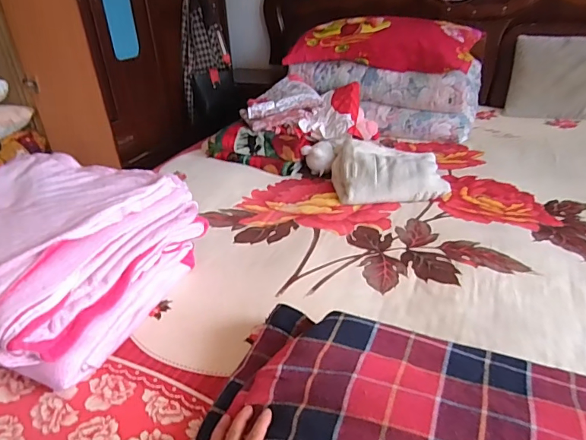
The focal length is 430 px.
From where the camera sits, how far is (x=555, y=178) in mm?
1275

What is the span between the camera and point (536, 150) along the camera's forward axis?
1388 mm

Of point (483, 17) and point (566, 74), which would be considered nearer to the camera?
point (566, 74)

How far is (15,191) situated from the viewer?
0.850 metres

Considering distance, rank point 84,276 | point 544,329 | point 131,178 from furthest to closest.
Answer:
point 131,178 → point 544,329 → point 84,276

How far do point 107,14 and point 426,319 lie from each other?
5.303ft

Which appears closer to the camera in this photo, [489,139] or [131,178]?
[131,178]

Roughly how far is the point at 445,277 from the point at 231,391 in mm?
498

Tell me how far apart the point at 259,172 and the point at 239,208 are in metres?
0.209

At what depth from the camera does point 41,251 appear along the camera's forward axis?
64.3 centimetres

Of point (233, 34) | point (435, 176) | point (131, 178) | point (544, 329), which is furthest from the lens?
point (233, 34)

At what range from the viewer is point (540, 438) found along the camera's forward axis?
1.582 feet

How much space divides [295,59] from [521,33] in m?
0.867

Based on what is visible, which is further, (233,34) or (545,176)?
(233,34)

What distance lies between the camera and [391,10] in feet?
6.163

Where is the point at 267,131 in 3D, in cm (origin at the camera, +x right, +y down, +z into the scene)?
(-8.4, -28.9, 138.7)

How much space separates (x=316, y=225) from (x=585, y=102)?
116.4cm

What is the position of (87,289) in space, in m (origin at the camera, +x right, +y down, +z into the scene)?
(-0.336, 0.113, 0.702)

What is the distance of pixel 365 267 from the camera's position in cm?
93.2

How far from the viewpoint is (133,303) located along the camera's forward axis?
2.574ft

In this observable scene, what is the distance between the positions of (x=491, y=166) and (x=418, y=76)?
1.248 ft

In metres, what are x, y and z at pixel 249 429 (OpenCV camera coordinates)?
(-0.055, 0.266, 0.551)

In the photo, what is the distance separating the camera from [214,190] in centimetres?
125.5
